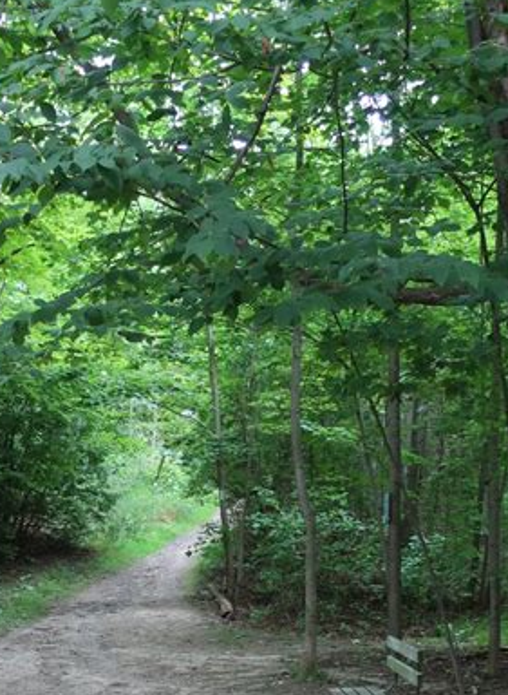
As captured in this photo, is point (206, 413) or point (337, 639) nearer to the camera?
point (337, 639)

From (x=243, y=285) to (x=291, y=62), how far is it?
3.42ft

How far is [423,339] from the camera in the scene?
16.6 feet

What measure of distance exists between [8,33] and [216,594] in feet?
40.6

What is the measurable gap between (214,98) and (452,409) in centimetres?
635

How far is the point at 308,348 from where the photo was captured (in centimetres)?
1214

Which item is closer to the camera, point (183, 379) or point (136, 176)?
point (136, 176)

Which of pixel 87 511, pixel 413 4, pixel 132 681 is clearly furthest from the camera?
pixel 87 511

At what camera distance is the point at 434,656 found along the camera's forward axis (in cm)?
1083

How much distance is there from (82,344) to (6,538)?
7.62m

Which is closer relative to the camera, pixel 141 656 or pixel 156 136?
pixel 156 136

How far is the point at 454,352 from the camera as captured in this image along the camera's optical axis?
604 cm

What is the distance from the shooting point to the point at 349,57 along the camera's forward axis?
408 centimetres

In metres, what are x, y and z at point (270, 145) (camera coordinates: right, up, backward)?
(0.10, 1.28, -5.97)

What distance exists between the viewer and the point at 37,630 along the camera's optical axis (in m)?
12.9

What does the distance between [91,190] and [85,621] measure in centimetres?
1146

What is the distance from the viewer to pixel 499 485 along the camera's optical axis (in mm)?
8797

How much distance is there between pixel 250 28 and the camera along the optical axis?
3.78 m

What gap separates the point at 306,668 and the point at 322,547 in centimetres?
448

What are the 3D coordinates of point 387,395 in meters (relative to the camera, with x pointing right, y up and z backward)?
(0.95, -0.34, -6.54)

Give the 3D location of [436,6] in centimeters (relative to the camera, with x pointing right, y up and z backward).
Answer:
(111, 206, -576)

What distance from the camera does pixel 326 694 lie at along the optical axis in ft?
30.2

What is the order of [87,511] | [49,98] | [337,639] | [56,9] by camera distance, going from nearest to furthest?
[56,9] < [49,98] < [337,639] < [87,511]
